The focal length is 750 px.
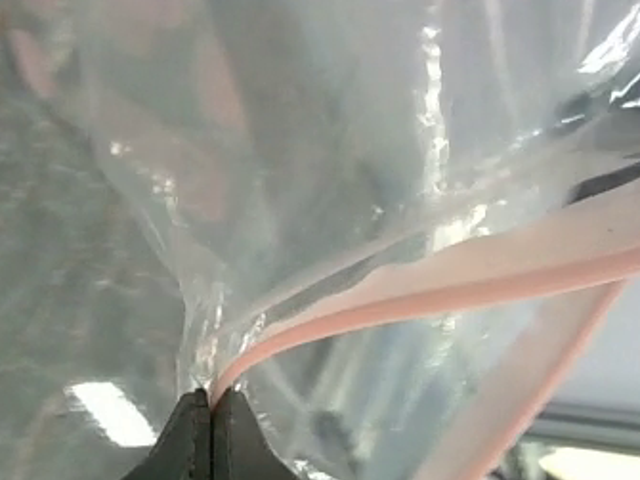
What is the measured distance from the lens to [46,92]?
0.293 m

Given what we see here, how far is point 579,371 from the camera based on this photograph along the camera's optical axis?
2.358 ft

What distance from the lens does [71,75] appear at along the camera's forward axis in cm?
30.5

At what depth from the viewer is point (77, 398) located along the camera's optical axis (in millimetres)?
303

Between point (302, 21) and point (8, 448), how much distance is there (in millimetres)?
188

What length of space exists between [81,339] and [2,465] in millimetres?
62

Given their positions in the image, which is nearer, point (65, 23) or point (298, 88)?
point (298, 88)

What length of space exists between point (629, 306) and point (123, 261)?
1.516ft

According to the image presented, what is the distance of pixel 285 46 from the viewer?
0.784 ft

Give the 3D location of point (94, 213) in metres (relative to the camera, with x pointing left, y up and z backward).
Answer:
(0.097, 0.012, -0.315)

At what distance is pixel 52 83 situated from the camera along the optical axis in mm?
296

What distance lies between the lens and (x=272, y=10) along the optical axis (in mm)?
236

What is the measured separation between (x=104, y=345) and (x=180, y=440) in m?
0.222

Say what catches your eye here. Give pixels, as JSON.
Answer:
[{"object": "zipper", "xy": [556, 259]}]

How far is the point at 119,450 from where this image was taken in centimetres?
32.4

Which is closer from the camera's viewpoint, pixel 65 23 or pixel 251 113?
pixel 251 113

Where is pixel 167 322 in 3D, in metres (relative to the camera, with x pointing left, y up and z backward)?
(0.074, -0.040, -0.357)

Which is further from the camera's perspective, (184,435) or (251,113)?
(251,113)
